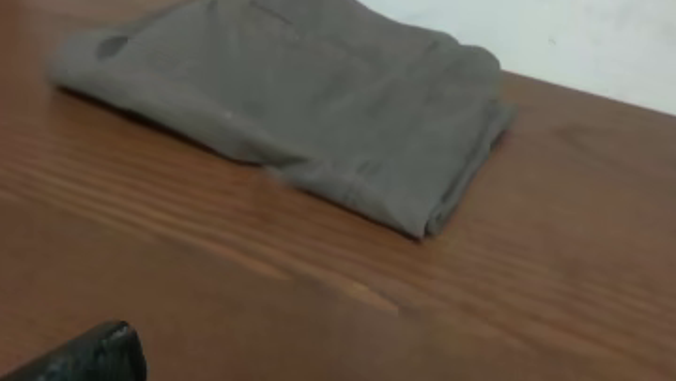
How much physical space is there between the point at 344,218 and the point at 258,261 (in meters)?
0.063

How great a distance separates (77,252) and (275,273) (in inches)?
3.95

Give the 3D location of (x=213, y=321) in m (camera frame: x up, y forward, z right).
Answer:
(-0.063, 0.312, -0.058)

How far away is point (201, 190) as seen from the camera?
39.1 centimetres

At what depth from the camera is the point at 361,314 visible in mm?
324

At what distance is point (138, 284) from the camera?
1.072 feet

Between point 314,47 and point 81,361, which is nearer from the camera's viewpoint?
point 81,361

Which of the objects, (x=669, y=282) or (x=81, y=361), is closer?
(x=81, y=361)

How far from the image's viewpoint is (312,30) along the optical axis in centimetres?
50.5

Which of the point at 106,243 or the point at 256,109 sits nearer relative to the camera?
the point at 106,243

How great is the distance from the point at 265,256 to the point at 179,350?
0.071 metres

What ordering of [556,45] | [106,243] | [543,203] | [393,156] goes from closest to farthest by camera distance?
[106,243], [393,156], [543,203], [556,45]

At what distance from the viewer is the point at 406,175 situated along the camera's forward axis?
0.380 meters

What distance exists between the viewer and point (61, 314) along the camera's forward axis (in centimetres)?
30.8

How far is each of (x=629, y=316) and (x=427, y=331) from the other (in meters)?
0.124

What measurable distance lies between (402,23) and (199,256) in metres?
0.307

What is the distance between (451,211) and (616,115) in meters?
0.252

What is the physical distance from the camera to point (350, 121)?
1.392 feet

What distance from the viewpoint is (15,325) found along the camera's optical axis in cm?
30.2

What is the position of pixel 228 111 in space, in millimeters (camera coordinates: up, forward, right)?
(51, 403, -69)

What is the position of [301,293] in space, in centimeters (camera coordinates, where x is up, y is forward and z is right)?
(-5.3, 33.1, -1.8)

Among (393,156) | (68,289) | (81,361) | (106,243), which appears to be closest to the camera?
(81,361)

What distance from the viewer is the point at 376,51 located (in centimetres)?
49.4
